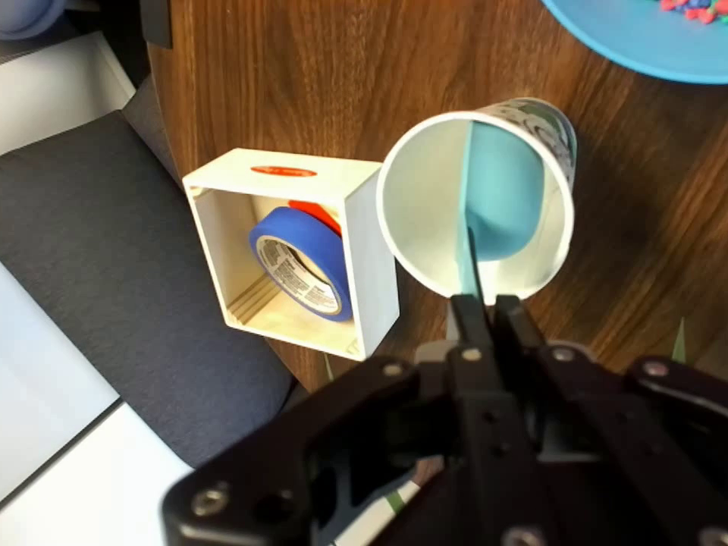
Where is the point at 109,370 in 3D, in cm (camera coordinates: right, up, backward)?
(-64.6, -24.8, -143.8)

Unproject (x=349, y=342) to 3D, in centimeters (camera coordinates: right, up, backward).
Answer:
(-1.1, -5.2, -42.0)

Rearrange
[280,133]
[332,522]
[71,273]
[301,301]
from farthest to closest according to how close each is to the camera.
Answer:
1. [71,273]
2. [301,301]
3. [280,133]
4. [332,522]

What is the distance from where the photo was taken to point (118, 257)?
1357mm

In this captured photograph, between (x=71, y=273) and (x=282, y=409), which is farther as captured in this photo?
(x=282, y=409)

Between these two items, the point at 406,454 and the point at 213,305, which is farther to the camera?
the point at 213,305

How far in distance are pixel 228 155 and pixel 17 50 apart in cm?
165.8

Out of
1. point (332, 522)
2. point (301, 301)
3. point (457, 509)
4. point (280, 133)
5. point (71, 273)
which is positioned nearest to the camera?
point (457, 509)

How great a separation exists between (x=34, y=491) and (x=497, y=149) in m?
1.511

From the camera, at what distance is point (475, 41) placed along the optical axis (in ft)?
1.030

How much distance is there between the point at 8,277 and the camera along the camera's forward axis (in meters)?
1.461

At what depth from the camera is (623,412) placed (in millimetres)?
97

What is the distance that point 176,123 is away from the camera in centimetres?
45.8

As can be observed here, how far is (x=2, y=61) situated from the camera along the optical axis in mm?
1638

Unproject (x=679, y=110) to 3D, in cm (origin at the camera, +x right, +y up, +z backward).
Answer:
(16.4, 8.5, -28.4)

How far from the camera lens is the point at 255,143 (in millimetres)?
430

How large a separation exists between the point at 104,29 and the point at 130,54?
0.117m

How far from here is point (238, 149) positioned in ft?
1.434

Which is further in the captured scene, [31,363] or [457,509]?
[31,363]

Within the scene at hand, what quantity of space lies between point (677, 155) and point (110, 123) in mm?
1494

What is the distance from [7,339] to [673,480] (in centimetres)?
163.0

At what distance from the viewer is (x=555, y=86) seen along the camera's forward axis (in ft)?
1.006

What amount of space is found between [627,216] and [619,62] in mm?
125
